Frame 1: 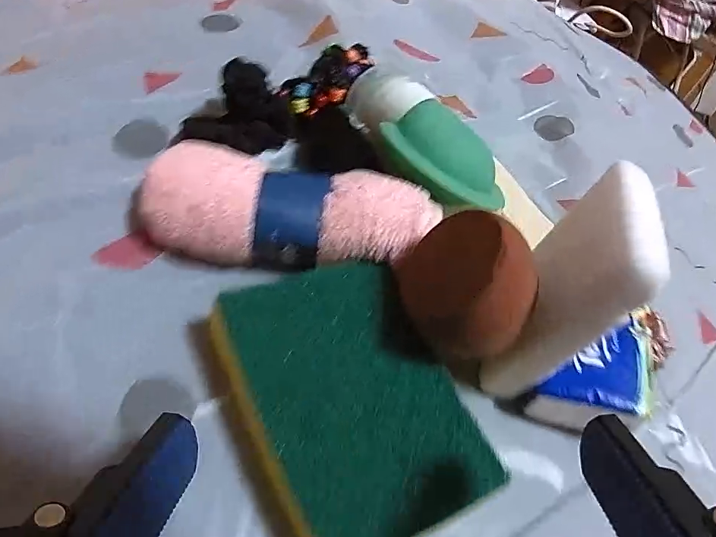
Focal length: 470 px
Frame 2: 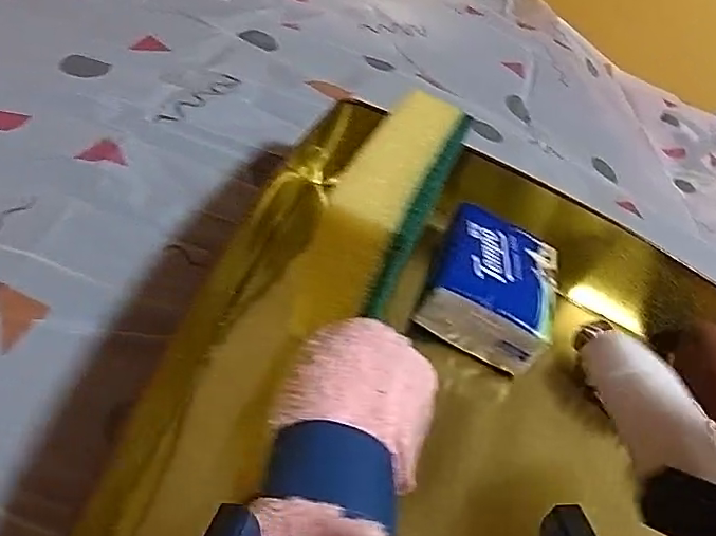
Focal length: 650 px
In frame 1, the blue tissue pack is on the right.
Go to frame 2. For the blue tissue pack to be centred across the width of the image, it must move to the left.
